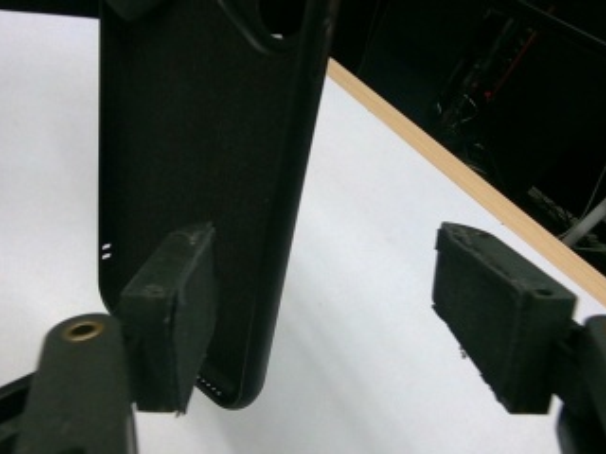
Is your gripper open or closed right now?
Your gripper is open, with a wide gap between its two jaws.
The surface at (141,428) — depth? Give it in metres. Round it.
Roughly 0.17 m.
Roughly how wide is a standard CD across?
About 12 centimetres
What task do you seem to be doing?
Picking up or handling a phone case
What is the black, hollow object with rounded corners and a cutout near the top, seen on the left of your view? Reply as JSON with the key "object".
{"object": "phone case"}
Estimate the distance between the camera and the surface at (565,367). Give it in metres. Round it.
Roughly 0.07 m.
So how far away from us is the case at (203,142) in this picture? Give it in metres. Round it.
Roughly 0.12 m.
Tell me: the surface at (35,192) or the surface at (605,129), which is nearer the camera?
The surface at (35,192).
